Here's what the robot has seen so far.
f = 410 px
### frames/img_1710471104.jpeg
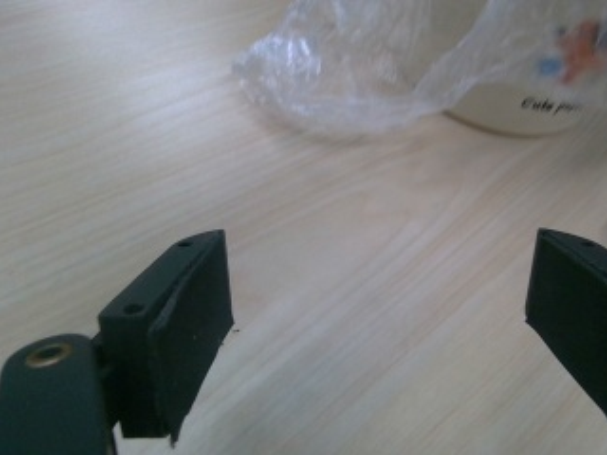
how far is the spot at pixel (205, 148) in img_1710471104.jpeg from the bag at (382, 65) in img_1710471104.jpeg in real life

11.7 cm

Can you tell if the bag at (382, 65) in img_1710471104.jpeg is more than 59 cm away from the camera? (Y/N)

N

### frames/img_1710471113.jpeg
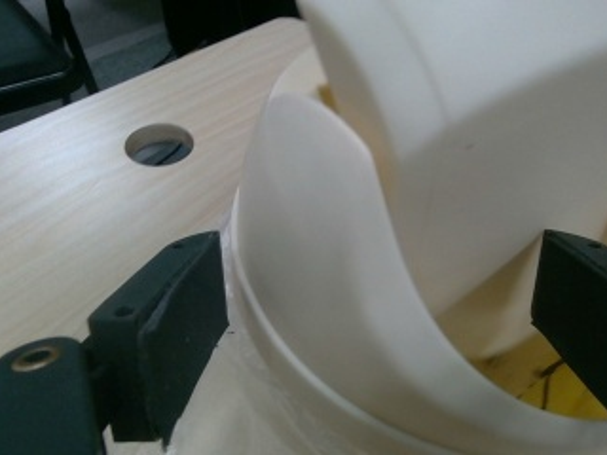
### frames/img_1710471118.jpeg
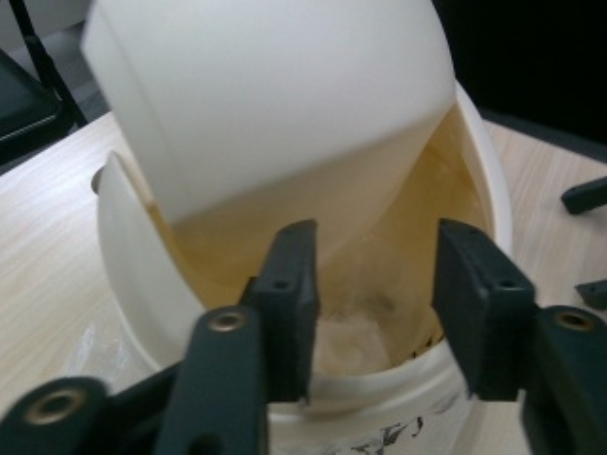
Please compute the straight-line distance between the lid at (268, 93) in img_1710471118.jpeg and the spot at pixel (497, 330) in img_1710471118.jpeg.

6.6 cm

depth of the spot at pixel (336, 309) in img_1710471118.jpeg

24.7 cm

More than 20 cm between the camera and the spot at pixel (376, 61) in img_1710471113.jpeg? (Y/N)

N

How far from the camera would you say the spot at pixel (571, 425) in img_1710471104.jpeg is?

14.2 cm

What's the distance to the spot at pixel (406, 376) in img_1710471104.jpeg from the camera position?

15.0 cm

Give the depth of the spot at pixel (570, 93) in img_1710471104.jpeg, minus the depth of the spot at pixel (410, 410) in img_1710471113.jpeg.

13.2 cm

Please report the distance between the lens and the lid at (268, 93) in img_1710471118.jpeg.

9.0 cm

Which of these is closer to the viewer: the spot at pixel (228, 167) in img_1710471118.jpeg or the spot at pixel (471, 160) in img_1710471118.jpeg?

The spot at pixel (228, 167) in img_1710471118.jpeg

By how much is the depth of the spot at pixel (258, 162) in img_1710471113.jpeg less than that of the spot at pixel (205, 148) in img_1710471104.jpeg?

12.3 cm

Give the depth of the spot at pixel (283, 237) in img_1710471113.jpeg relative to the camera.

8.2 cm

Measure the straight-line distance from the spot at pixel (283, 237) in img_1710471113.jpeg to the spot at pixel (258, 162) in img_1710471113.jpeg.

1.9 cm

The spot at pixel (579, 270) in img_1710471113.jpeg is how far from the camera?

7.7 cm

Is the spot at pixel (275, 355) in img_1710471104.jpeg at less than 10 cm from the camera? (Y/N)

N

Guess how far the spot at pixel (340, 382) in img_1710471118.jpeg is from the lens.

9.6 cm

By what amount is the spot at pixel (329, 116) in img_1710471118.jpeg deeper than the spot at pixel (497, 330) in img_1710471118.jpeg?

2.4 cm

